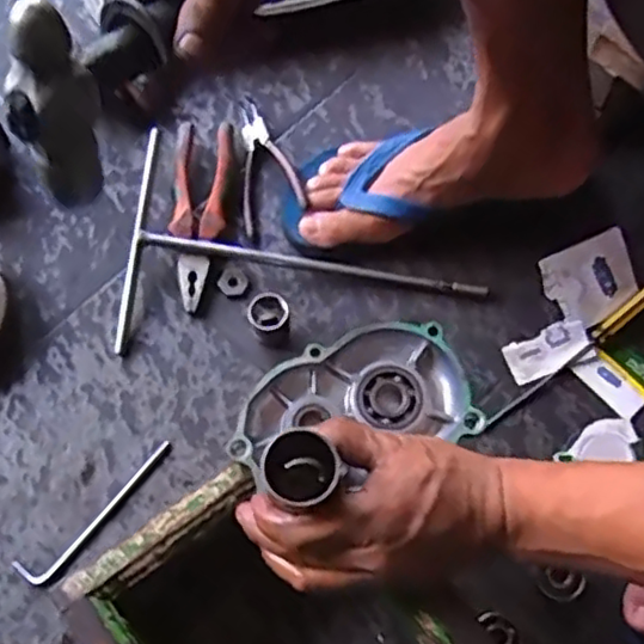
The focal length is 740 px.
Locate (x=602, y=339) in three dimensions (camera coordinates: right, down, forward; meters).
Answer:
(0.226, 0.016, 0.609)

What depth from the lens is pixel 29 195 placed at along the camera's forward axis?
26.25 inches

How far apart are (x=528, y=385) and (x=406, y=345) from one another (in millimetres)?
174

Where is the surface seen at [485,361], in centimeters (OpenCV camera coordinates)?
(13.3, 3.4, 60.9)

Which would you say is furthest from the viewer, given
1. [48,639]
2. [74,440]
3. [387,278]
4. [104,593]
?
[387,278]

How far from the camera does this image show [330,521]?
14.47 inches

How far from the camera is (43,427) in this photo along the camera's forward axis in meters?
0.57

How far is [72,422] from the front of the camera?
57.7cm

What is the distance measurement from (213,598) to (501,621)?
0.694 feet

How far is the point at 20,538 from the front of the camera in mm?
537

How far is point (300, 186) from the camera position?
63.9cm

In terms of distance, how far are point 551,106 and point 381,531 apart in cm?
34.8

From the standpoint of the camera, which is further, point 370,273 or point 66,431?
point 370,273

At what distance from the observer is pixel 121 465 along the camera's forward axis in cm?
56.2

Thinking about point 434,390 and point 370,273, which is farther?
point 370,273

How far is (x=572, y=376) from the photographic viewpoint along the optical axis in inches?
23.62

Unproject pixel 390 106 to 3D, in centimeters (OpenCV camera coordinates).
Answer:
(6.2, -19.8, 71.6)

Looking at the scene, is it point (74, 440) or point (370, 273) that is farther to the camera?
point (370, 273)

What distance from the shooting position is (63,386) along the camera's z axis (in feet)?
1.94

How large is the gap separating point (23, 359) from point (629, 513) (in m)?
0.47

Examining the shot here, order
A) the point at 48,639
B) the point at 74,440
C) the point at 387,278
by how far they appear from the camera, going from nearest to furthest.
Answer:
the point at 48,639 < the point at 74,440 < the point at 387,278

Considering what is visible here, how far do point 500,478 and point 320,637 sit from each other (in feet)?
0.68

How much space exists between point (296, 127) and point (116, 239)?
19.8 centimetres
